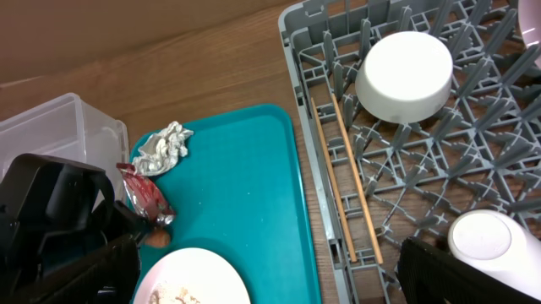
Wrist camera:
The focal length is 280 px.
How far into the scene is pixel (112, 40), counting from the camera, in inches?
Depth: 23.5 inches.

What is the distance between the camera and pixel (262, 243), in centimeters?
I'd estimate 39.7 centimeters.

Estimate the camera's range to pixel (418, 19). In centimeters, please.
The camera is 42.9 centimeters from pixel (418, 19).

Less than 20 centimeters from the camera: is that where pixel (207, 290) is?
nope

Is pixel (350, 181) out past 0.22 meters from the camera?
yep

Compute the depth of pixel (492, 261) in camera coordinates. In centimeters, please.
I'd estimate 22.6 centimeters.

